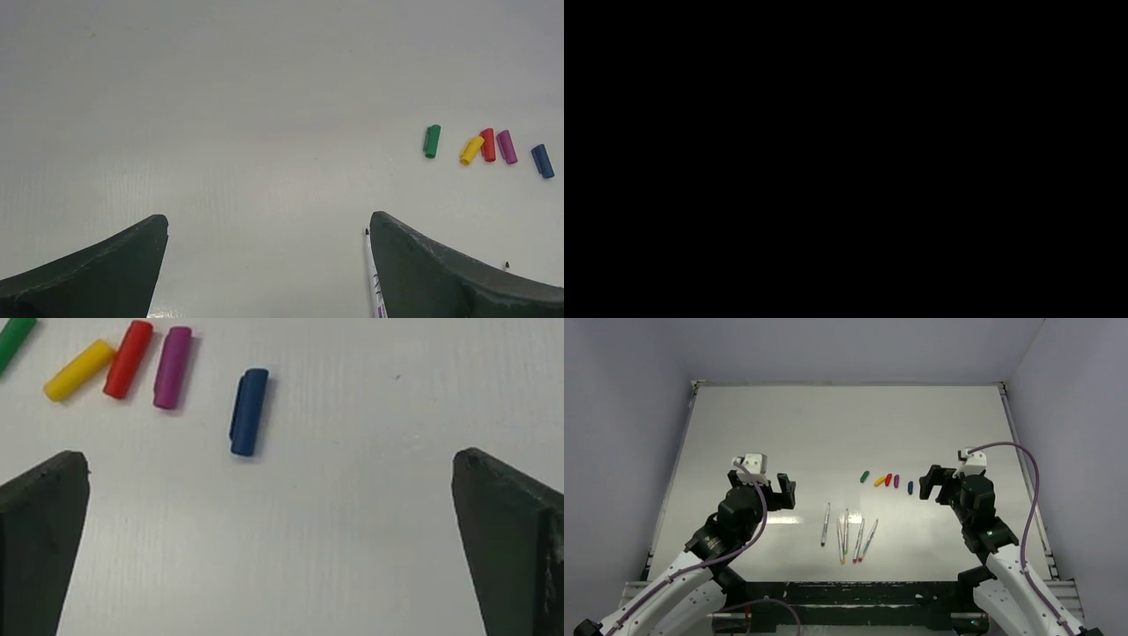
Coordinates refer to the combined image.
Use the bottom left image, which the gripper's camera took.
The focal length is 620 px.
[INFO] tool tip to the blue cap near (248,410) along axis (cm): 9.7
